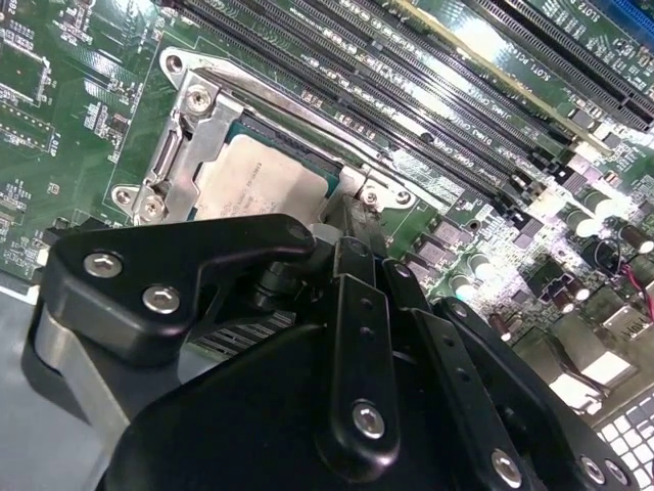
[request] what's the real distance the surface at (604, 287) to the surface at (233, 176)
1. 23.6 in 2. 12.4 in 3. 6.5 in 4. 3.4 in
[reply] 3
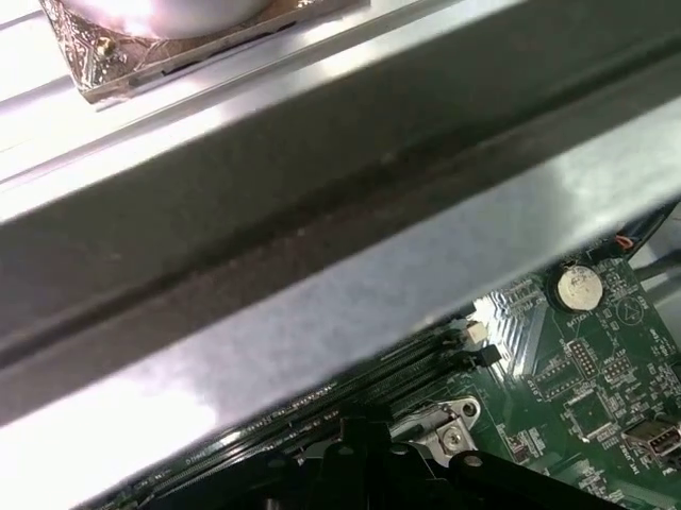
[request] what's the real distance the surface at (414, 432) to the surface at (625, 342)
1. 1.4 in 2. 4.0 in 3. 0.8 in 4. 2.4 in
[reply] 2
